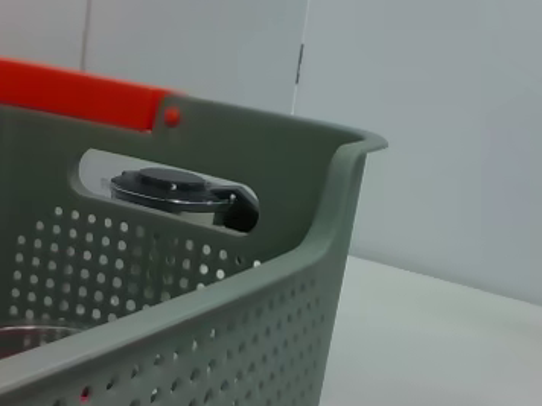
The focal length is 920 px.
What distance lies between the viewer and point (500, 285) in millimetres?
909

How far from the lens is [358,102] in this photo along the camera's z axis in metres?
0.956

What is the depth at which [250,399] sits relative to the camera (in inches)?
12.64

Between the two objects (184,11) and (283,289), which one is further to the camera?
(184,11)

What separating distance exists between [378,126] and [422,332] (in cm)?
27.0

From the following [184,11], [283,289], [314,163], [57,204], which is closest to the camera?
[283,289]

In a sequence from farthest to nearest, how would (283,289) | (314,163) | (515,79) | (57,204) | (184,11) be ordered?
(515,79), (184,11), (57,204), (314,163), (283,289)

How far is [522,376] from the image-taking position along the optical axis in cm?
68.3

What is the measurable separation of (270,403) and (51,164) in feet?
0.706

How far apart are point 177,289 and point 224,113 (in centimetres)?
9.4

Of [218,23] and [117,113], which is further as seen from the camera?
[218,23]

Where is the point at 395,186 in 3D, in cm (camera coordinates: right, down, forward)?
(12.7, -1.7, 94.8)

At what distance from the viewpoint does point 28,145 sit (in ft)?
1.627

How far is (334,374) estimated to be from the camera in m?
0.633

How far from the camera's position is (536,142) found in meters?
0.876

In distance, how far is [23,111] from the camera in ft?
1.626

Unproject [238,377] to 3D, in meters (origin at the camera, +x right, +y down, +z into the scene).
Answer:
(-0.011, 0.058, 0.308)

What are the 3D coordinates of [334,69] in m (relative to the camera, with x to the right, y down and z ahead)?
(0.066, -0.140, 0.965)

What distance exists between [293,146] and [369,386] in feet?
0.807

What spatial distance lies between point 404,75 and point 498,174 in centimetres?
13.7

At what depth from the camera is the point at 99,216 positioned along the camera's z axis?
0.489 metres

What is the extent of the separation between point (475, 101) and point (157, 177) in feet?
1.327

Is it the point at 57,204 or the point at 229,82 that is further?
the point at 229,82
